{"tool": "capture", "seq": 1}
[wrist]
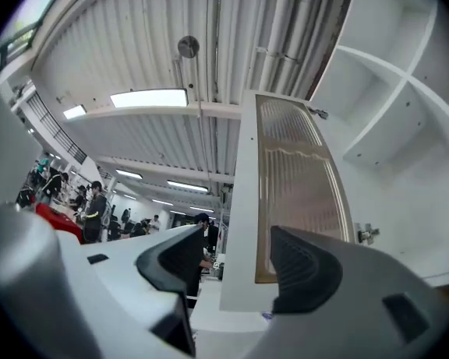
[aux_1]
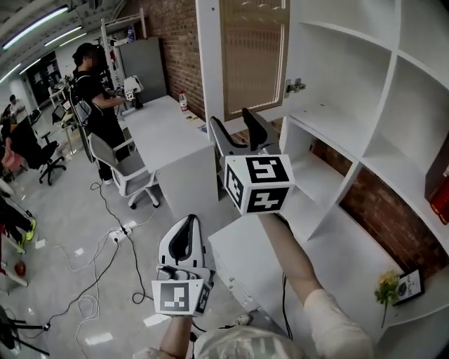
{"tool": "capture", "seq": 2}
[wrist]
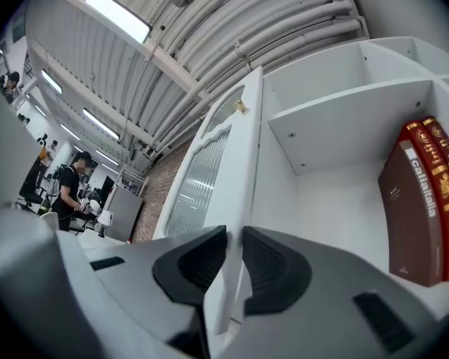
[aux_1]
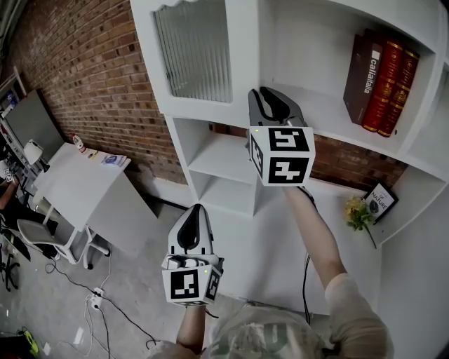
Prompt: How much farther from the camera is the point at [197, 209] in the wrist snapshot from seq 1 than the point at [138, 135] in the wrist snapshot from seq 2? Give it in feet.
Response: 5.9 ft

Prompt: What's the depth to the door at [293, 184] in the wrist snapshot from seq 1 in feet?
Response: 0.7 ft

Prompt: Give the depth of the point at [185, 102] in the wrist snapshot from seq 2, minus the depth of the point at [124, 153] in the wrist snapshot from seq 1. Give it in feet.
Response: -6.2 ft

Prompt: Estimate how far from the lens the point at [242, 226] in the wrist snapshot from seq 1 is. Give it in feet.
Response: 0.6 ft

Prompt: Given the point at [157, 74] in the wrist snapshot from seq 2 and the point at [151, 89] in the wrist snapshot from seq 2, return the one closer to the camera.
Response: the point at [157, 74] in the wrist snapshot from seq 2

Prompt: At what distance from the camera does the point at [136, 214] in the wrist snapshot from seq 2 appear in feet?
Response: 6.0 ft

